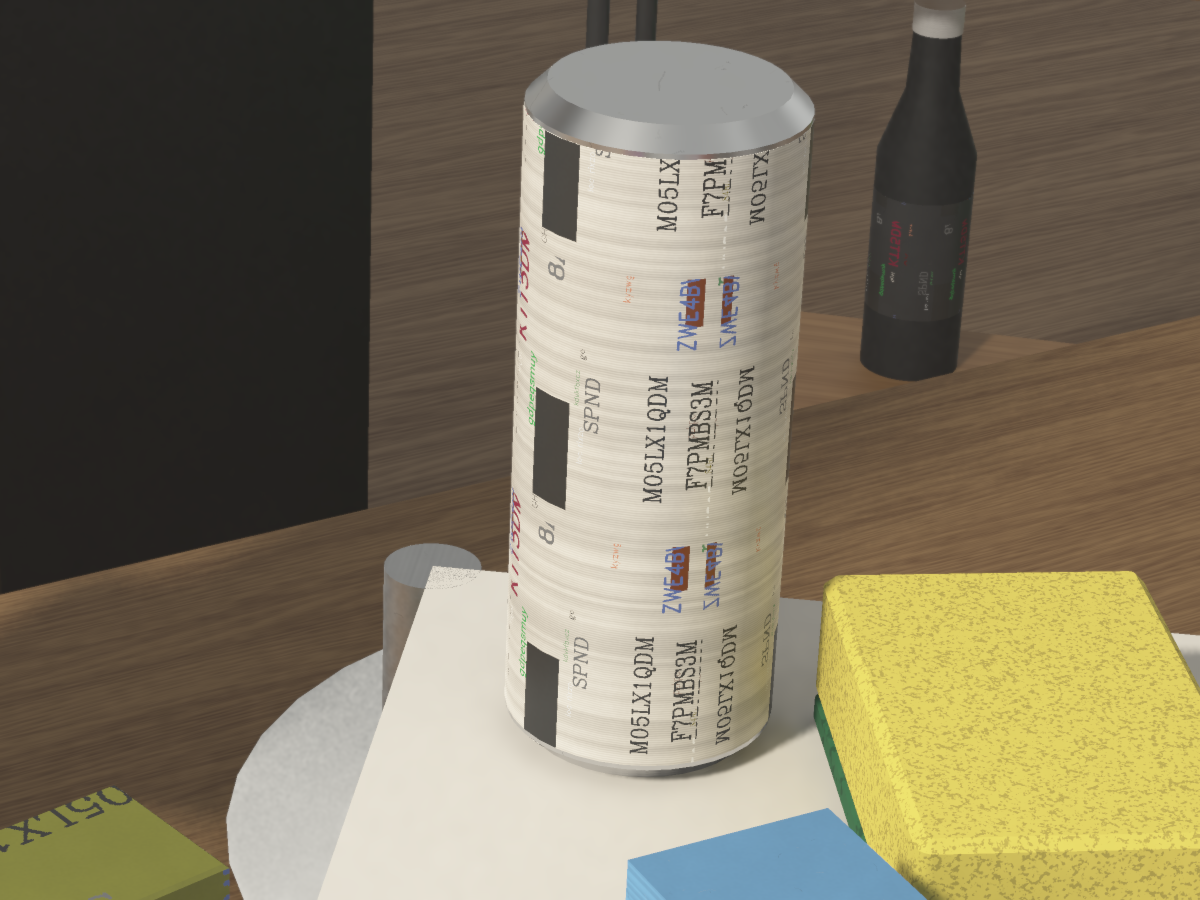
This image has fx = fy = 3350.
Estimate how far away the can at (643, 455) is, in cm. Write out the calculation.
Actual span ≈ 14.0 cm
Edge pixels: (620, 775), (674, 41)
Apparent span = √((674 - 620)² + (775 - 41)²) = 736 px
Distance from the camera = focal length × actual span / apparent span = 3350 × 14.0 / 736 = 63.7 cm
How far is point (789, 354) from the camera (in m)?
0.621
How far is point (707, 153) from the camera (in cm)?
58.8
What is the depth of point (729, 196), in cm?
59.2
